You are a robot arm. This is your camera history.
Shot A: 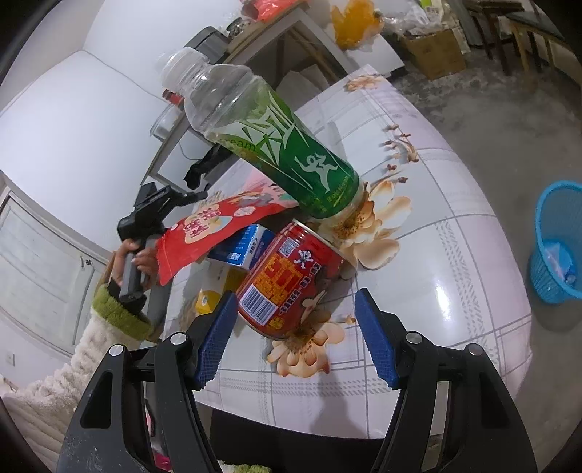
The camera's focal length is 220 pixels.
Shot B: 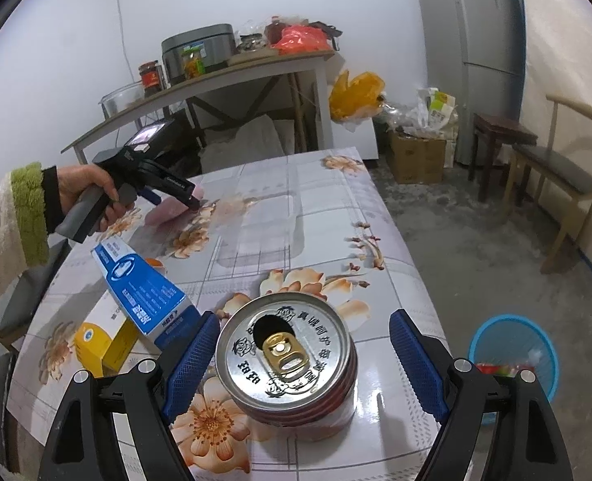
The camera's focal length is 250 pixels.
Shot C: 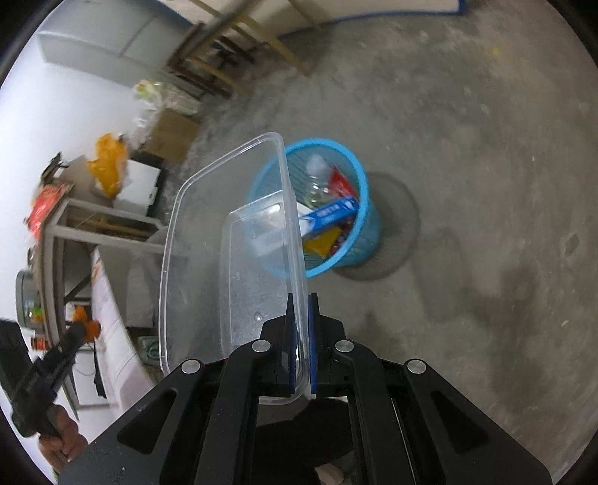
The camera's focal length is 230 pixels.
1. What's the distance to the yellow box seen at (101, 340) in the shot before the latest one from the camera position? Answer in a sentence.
Judging by eye, the yellow box seen at (101, 340) in the shot before the latest one is 176mm from the camera.
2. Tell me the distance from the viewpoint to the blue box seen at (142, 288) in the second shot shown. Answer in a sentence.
In camera coordinates, the blue box seen at (142, 288) in the second shot shown has a depth of 181mm.
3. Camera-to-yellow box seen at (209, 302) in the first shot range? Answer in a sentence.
The yellow box seen at (209, 302) in the first shot has a depth from the camera of 278mm.
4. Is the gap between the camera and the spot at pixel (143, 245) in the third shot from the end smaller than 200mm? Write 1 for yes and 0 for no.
0
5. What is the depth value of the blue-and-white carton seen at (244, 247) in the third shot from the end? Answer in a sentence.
The camera sees the blue-and-white carton seen at (244, 247) in the third shot from the end at a depth of 216mm.
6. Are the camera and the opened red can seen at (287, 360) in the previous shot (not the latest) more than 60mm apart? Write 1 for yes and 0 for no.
1
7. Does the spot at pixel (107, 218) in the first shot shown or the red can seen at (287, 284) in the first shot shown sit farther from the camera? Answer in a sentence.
Seen from the camera, of the spot at pixel (107, 218) in the first shot shown and the red can seen at (287, 284) in the first shot shown the further one is the spot at pixel (107, 218) in the first shot shown.
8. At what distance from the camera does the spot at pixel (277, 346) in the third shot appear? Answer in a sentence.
The spot at pixel (277, 346) in the third shot appears at a camera distance of 80mm.
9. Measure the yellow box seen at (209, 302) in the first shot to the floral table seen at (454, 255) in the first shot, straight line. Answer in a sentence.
From the yellow box seen at (209, 302) in the first shot to the floral table seen at (454, 255) in the first shot it is 283mm.
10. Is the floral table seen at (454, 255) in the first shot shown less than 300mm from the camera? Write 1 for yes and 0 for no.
1
